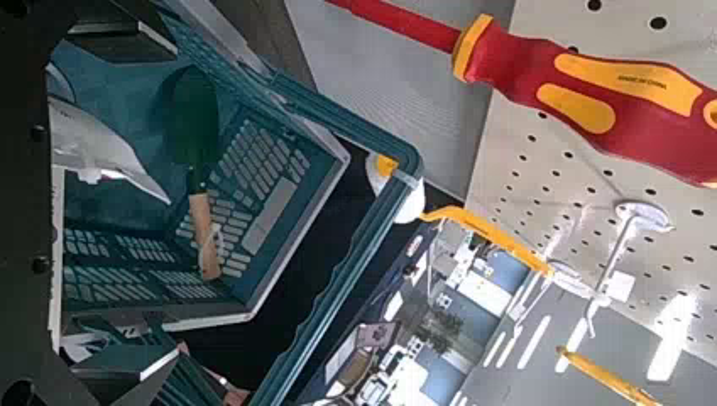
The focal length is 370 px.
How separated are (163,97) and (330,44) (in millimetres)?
185

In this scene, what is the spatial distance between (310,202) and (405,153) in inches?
7.62

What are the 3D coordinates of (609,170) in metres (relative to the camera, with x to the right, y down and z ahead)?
(0.179, -0.027, 0.262)

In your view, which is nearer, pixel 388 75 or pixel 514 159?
pixel 514 159

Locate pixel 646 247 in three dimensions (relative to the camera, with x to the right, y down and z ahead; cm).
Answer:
(24.1, 3.4, 30.7)

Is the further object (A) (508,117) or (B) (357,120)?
(A) (508,117)

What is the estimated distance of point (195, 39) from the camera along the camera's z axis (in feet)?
0.77

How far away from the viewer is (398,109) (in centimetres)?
43.1

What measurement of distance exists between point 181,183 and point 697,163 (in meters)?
0.45

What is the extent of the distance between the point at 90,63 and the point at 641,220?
18.32 inches

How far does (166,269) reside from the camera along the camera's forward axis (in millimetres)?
363

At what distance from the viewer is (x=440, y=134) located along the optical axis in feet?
1.37

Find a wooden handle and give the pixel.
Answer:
(203, 234)

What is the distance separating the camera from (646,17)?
0.558 feet

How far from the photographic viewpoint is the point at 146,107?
35.9 centimetres

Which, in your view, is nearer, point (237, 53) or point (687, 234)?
point (237, 53)

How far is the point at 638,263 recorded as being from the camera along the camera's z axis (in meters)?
0.33

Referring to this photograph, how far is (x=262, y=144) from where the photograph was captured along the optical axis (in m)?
0.41
